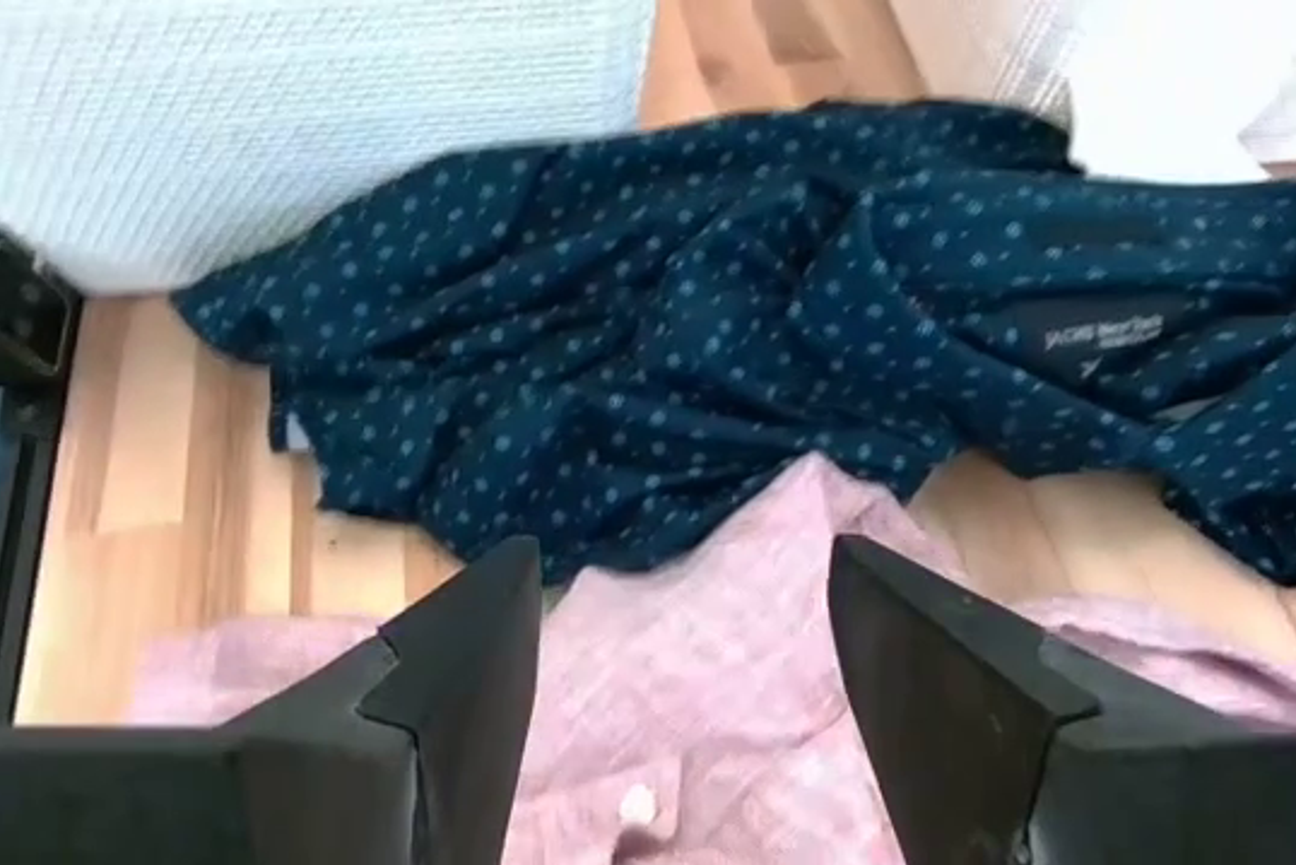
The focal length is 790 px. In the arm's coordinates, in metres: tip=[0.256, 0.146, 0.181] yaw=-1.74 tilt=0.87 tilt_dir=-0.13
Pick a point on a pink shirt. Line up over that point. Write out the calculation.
Pink shirt: pixel (697, 767)
Spot straight below the gripper: (665, 705)
Gap right in the image ≈ 0.008 m
Gap up in the image ≈ -0.015 m
Image right, in the arm's axes = (cos(yaw), sin(yaw)) = (cos(-1.74), sin(-1.74)) = (-0.168, -0.986)
Image up, in the arm's axes = (-sin(yaw), cos(yaw)) = (0.986, -0.168)
Move = gap right × image right + gap up × image up = 0.008 × (-0.168, -0.986) + (-0.015) × (0.986, -0.168) = (-0.016, -0.005) m
Goal = tip + move = (0.256, 0.146) + (-0.016, -0.005) = (0.240, 0.141) m
Distance to move = √((-0.016)² + (-0.005)²) = 0.017 m
Lined up already (within 0.02 m)? 0.017 < 0.02, so yes
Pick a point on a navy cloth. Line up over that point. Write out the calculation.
Navy cloth: pixel (588, 324)
Spot straight below the gripper: (665, 705)
Gap right in the image ≈ -0.024 m
Gap up in the image ≈ 0.155 m
Image right, in the arm's axes = (cos(yaw), sin(yaw)) = (cos(-1.74), sin(-1.74)) = (-0.168, -0.986)
Image up, in the arm's axes = (-sin(yaw), cos(yaw)) = (0.986, -0.168)
Move = gap right × image right + gap up × image up = -0.024 × (-0.168, -0.986) + 0.155 × (0.986, -0.168) = (0.157, -0.002) m
Goal = tip + move = (0.256, 0.146) + (0.157, -0.002) = (0.413, 0.144) m
Distance to move = √(0.157² + (-0.002)²) = 0.157 m
Lined up already (within 0.02 m)? 0.157 ≥ 0.02, so no
